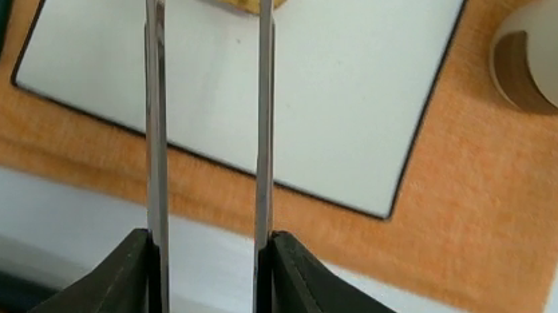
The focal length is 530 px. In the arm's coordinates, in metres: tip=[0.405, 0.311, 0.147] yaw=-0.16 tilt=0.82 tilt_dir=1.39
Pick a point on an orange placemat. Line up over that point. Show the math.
Orange placemat: at (473, 238)
Going straight down, the gripper lands at: (207, 195)
Gap right in the picture: about 0.153 m
Gap up in the picture: about -0.028 m
Picture right, in the arm's axes = (cos(yaw), sin(yaw)) = (cos(-0.16), sin(-0.16)) = (0.987, -0.159)
Picture up, in the arm's axes = (-sin(yaw), cos(yaw)) = (0.159, 0.987)
Move = gap right * picture right + gap up * picture up = 0.153 * (0.987, -0.159) + (-0.028) * (0.159, 0.987) = (0.147, -0.052) m
New position = tip + move = (0.405, 0.311) + (0.147, -0.052) = (0.552, 0.259) m
Distance to move = sqrt(0.147^2 + (-0.052)^2) = 0.156 m
Lined up before moving (within 0.02 m)? 0.156 >= 0.02, so no
